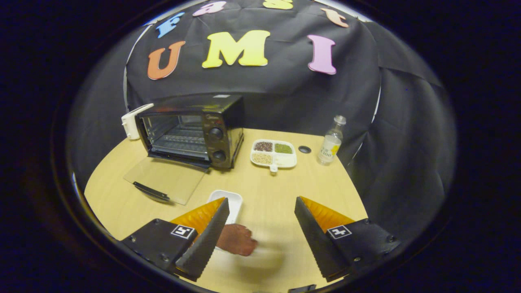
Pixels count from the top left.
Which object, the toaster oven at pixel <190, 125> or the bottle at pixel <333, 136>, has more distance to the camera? The toaster oven.
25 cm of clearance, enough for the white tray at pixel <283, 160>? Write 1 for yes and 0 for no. 1
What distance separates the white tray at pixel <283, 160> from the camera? About 41.1 cm.
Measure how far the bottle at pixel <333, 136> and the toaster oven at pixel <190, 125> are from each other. About 55.8 cm.
